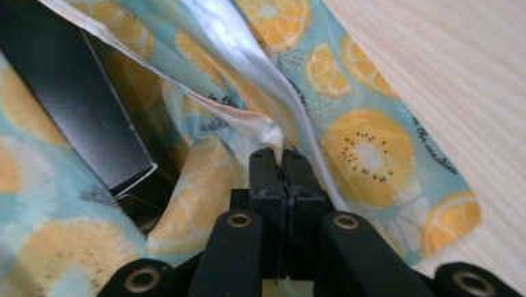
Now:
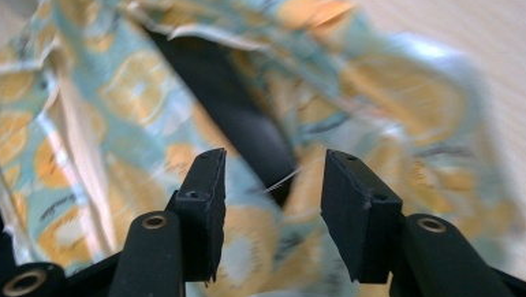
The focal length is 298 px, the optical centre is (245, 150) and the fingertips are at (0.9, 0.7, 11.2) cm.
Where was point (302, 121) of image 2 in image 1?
[190, 111]
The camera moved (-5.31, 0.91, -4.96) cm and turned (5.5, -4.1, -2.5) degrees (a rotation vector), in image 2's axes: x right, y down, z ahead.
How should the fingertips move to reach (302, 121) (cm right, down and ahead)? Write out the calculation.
In image 1: (190, 111)
Lens distortion: small
Without the rotation = (190, 111) rotated by (-5.5, 4.1, 2.5) degrees = (213, 138)
Parallax in x = 213 - 302 = -89 px
Pixels from centre = 213 - 245 = -32 px
Depth = (focal length * move right - pixels from centre * move ahead) / parallax = (298 * (-5.31) - (-32) * (-4.96)) / (-89) = (-1582.38 - 158.72) / (-89) = -1741.1 / (-89) = 19.6 cm
Right of the camera = (x - centre x) * depth / focal length = (302 - 245) * 19.6 / 298 = 3.7 cm
Down from the camera = (y - centre y) * depth / focal length = (121 - 150) * 19.6 / 298 = -1.9 cm
From the fingertips = (right, down, depth) - fingertips = (3.7, -1.9, 19.6) - (0.9, 0.7, 11.2) = (2.8, -2.6, 8.4) cm
Between the fingers? no
